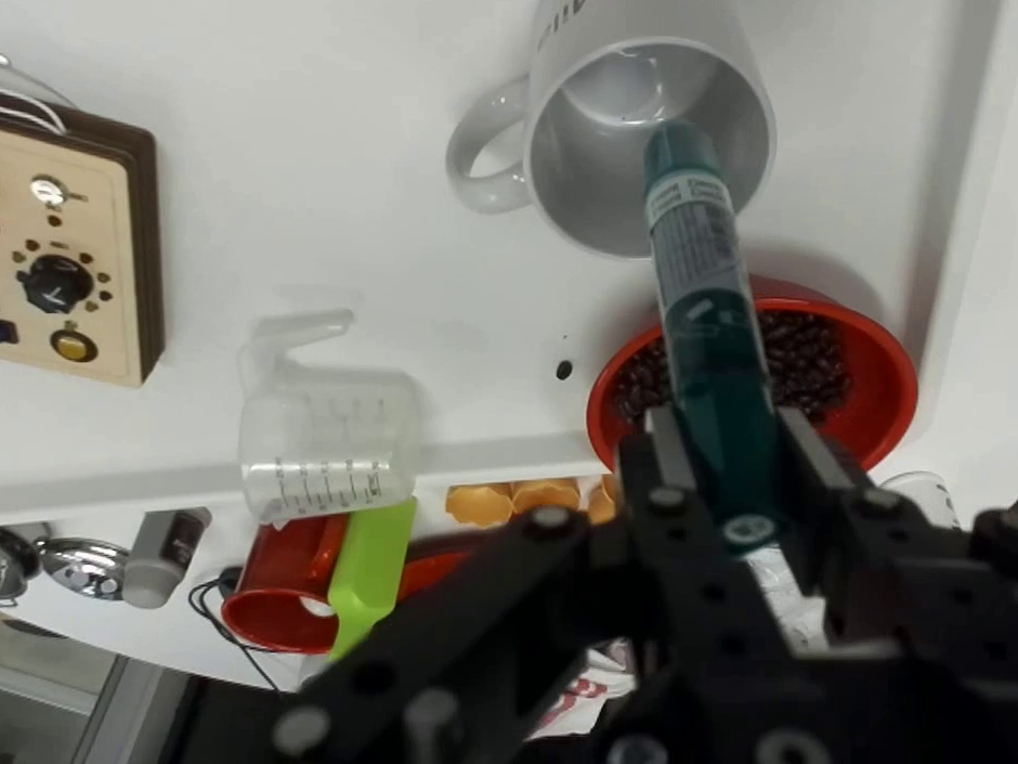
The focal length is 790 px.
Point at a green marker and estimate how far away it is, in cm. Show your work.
Location: (709, 320)
Edge pixels: (665, 345), (758, 329)
Size in the image = √((758 - 665)² + (345 - 329)²) = 94 px
Physical size ≈ 2.0 cm
Distance from the camera = focal length × physical size / size in the image = 790 × 2.0 / 94 = 16.8 cm
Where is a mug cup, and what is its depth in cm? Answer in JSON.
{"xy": [586, 158], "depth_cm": 31.6}
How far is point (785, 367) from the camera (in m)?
0.42
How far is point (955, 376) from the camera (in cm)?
47.3
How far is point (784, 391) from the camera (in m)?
0.43
